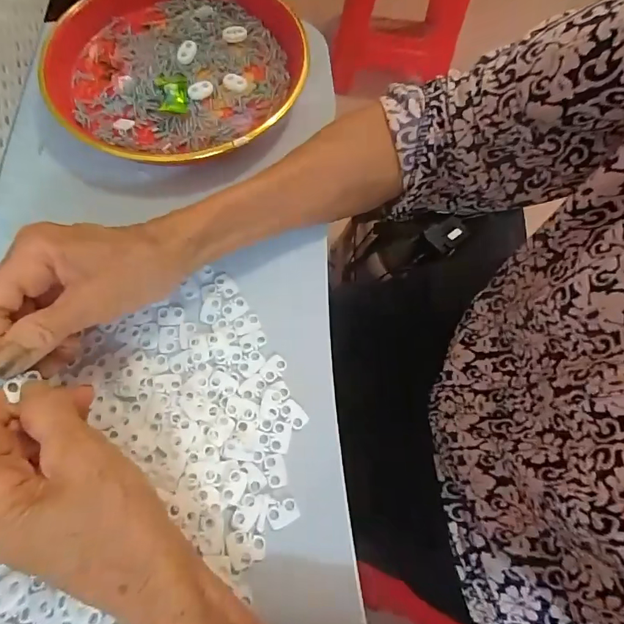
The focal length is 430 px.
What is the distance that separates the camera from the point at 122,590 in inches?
6.69

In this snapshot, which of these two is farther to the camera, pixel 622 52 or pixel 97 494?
pixel 622 52

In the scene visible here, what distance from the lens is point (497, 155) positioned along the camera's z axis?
0.31m

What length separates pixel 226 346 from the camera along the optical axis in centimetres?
28.0

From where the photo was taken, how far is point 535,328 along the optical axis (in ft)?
1.04

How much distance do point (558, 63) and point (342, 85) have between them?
1.23 m

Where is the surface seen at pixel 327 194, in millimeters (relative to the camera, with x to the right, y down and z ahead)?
(8, -80, 287)

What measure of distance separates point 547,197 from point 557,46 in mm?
109

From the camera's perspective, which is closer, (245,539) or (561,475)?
(245,539)

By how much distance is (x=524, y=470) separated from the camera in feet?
1.00

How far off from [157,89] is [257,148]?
0.10m

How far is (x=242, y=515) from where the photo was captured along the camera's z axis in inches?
9.61

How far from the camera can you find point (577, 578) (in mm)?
297

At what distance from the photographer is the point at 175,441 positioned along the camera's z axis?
25.2 centimetres

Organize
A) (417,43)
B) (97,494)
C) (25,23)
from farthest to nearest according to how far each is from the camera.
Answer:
(417,43)
(25,23)
(97,494)

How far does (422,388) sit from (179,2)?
486 millimetres

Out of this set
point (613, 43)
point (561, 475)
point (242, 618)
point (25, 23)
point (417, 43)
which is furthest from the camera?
point (417, 43)

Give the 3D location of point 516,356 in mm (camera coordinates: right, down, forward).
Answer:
(155, 32, 358)

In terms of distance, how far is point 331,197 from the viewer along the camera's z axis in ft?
0.95

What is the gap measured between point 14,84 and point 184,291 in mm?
242

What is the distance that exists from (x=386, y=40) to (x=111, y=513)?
1403 millimetres

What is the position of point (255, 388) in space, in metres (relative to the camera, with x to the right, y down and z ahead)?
(-0.038, 0.048, 0.274)

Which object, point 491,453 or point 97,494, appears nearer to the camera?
point 97,494
